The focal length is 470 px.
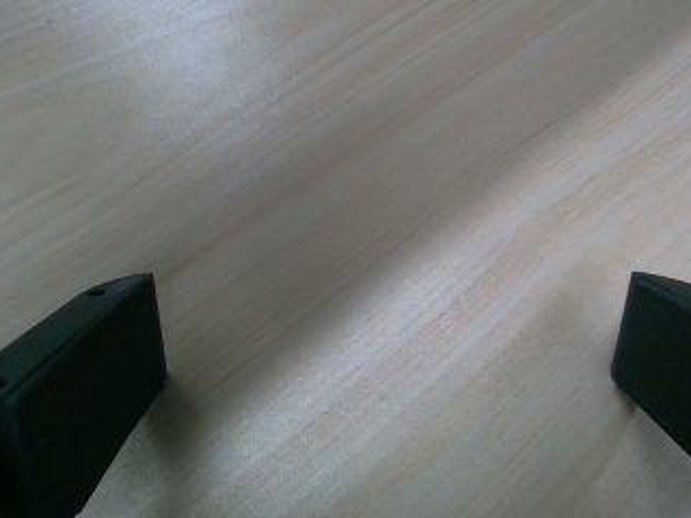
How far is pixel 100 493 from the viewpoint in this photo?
9.0 centimetres

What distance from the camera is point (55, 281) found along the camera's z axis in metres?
0.128

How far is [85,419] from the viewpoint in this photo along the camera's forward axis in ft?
0.232

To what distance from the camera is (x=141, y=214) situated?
138 millimetres

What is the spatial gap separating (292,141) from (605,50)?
0.123m

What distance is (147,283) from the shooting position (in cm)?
8.8

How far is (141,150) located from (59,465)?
0.353 ft

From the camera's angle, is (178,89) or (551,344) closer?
(551,344)

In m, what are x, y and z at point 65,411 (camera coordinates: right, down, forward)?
(-0.040, 0.022, 0.066)

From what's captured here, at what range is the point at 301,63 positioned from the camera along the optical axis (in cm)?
16.8

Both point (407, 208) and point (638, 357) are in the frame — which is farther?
point (407, 208)

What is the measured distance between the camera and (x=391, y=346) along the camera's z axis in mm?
122

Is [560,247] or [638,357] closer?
[638,357]

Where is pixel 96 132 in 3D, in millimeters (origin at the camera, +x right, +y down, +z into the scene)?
(-81, -41, 151)

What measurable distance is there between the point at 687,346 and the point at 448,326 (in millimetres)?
56

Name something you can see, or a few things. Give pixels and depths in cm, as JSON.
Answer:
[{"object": "wooden table", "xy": [370, 162], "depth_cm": 14.8}]

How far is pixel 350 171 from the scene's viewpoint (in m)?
0.147

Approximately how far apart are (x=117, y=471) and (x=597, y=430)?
4.37 inches
